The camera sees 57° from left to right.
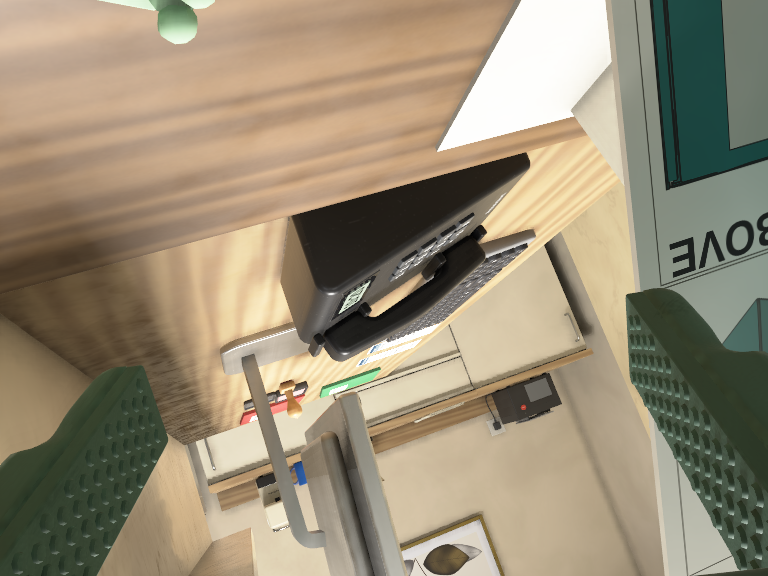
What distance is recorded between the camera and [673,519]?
0.955 feet

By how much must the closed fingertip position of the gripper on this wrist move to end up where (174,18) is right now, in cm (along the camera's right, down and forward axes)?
(-5.2, -8.4, 2.5)

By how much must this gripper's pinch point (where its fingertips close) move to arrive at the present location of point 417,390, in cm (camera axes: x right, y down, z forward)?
(14.7, 43.3, 298.1)

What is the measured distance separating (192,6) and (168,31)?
0.011m

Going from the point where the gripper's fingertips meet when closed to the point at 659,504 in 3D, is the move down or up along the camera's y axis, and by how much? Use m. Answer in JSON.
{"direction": "down", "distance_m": 0.070}

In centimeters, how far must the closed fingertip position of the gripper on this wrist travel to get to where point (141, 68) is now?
15.0

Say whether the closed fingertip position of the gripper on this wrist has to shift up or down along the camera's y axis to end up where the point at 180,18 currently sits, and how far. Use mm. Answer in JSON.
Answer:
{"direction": "up", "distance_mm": 84}

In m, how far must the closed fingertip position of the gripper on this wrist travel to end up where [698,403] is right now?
0.065

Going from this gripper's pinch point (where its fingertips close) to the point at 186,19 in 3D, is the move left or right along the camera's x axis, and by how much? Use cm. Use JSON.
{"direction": "left", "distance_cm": 4.9}

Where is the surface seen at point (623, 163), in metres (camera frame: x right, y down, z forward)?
(0.083, -0.043, 0.247)

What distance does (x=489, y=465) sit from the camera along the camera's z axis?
3709 millimetres

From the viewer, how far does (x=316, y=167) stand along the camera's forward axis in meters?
0.370

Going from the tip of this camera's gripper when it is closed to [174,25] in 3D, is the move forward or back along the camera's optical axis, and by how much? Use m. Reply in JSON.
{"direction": "forward", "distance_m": 0.025}

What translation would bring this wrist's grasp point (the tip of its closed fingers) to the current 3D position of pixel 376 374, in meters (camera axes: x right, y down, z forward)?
(-0.020, 0.217, 1.786)

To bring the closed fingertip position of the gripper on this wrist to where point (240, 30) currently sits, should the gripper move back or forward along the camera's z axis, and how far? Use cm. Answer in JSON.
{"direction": "forward", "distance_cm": 8.7}

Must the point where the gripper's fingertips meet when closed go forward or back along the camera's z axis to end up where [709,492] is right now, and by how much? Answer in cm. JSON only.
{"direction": "back", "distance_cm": 4.4}

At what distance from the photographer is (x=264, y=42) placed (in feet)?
0.818

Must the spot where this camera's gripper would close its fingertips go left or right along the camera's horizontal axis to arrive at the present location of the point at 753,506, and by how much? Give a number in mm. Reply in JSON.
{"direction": "right", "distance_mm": 47}
